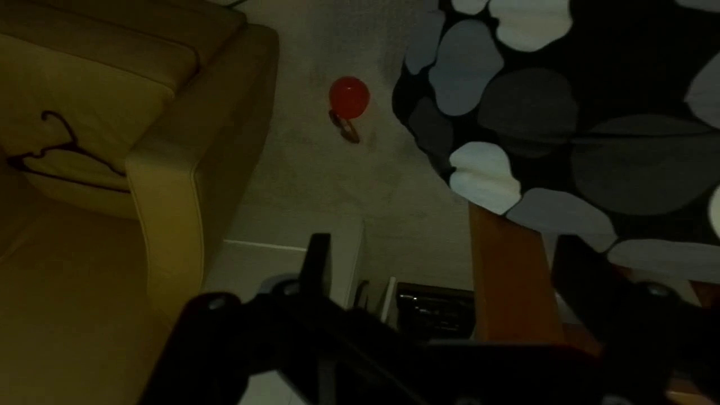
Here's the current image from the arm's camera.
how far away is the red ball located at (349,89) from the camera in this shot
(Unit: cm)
approx. 118.4 cm
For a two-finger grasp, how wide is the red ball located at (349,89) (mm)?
approx. 116 mm
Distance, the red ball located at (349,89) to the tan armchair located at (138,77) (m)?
approx. 0.558 m
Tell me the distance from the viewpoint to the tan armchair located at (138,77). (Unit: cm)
approx. 80.1 cm
